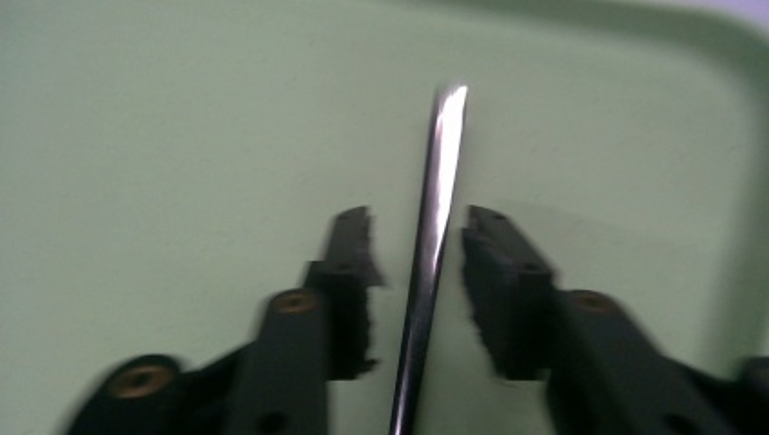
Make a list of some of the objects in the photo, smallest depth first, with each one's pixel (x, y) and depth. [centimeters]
shiny metal rod: [448, 116]; 13.2 cm
light green tray: [167, 169]; 15.6 cm

